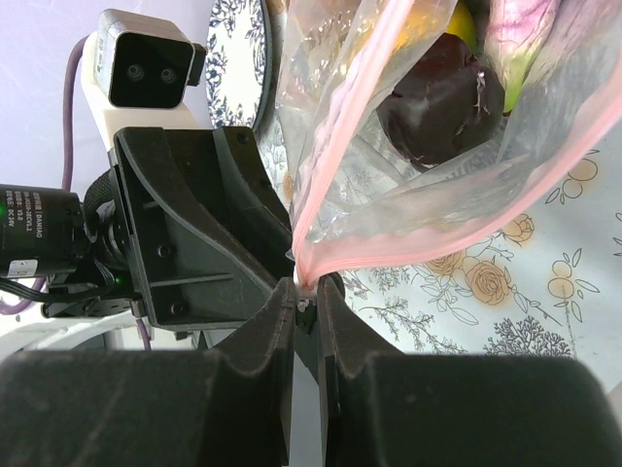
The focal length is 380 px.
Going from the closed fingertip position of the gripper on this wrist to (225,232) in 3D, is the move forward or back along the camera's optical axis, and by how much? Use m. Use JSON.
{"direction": "forward", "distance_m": 0.022}

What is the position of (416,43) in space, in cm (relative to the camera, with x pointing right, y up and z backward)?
(5.1, 9.5, -18.5)

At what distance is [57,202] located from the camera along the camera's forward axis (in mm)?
230

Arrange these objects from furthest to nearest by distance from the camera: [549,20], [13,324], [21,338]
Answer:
[21,338], [13,324], [549,20]

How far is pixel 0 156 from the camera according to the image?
0.530 m

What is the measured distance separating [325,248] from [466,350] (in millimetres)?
152

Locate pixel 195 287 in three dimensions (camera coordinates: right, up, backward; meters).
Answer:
(-0.057, -0.024, -0.187)

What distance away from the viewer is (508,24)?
0.587 feet

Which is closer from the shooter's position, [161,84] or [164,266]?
[164,266]

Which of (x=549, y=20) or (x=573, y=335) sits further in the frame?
(x=573, y=335)

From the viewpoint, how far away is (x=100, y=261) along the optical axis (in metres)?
0.252

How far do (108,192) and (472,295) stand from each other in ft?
0.763

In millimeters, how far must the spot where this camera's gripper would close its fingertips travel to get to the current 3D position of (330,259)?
14

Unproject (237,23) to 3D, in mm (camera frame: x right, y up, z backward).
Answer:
(-97, 282, -499)

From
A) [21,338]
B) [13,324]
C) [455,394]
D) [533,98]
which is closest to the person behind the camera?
[455,394]

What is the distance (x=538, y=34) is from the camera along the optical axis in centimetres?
17.7

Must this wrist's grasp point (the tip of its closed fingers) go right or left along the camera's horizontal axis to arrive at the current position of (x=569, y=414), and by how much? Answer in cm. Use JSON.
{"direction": "right", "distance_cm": 2.2}

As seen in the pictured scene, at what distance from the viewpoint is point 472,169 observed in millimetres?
228

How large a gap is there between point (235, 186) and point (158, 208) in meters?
0.039

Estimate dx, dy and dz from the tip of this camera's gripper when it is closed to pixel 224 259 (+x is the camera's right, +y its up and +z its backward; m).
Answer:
(-0.038, 0.010, -0.021)

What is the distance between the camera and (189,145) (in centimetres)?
19.8

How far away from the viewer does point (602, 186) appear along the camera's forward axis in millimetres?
176

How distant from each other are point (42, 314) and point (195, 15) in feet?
1.510

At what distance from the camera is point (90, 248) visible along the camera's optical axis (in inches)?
9.58

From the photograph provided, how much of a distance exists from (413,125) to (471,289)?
0.113m

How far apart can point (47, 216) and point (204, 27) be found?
46.0cm

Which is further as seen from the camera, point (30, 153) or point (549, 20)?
point (30, 153)
